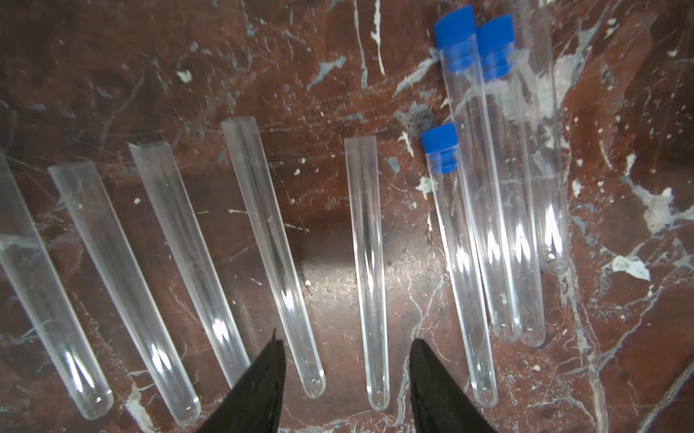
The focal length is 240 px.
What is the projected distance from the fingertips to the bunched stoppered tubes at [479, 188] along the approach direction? ~0.06 m
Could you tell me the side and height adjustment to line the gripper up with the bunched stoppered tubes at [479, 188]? 0.07 m right, then 0.04 m up
